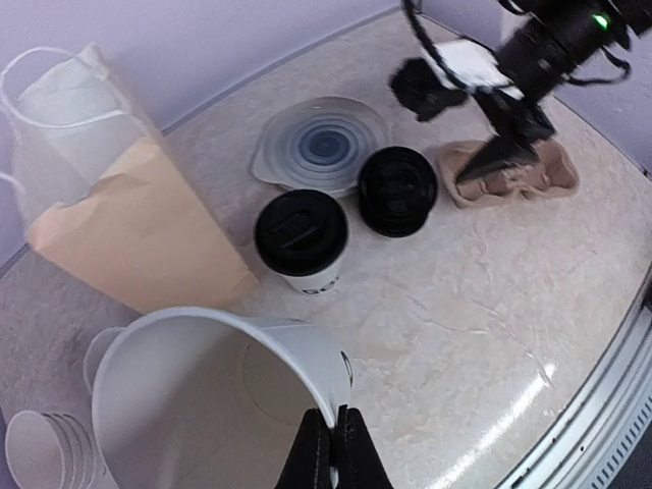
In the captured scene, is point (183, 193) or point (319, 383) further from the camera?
point (183, 193)

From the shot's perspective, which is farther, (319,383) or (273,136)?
(273,136)

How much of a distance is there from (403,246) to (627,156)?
0.477m

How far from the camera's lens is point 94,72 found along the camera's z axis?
0.820 feet

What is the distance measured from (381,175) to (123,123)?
0.917 feet

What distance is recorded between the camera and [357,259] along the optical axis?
0.437m

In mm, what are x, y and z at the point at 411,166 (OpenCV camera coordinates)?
(97, -91, 404)

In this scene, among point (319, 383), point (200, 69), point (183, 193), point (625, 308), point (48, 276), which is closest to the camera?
point (319, 383)

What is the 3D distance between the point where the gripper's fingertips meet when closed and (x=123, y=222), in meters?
0.200

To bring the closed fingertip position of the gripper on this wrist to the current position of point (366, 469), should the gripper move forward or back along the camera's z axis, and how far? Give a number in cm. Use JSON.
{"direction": "back", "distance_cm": 3.1}

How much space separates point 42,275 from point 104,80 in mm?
415

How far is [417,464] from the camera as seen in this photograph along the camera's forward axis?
329 mm

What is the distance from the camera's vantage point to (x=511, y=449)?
32.2 cm

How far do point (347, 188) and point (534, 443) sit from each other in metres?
0.392

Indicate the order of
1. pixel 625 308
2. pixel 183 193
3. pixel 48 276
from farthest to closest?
1. pixel 48 276
2. pixel 625 308
3. pixel 183 193

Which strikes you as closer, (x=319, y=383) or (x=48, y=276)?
(x=319, y=383)

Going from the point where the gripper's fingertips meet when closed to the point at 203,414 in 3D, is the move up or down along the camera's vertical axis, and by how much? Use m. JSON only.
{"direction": "down", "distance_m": 0.024}

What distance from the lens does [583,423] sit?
1.048 feet

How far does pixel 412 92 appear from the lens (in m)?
0.217

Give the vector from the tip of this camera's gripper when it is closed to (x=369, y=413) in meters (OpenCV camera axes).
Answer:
(0.044, 0.131, 0.265)

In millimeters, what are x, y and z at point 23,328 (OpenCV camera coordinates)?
(-493, 136, 428)

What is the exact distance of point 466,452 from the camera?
1.076 feet

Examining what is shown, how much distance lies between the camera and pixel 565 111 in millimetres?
530

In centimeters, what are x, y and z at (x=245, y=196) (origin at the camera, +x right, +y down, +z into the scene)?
(-11.5, -6.8, 49.2)

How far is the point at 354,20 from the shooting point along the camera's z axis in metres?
0.685

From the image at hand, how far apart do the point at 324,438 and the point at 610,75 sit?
0.755m

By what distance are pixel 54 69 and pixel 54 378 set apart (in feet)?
1.350
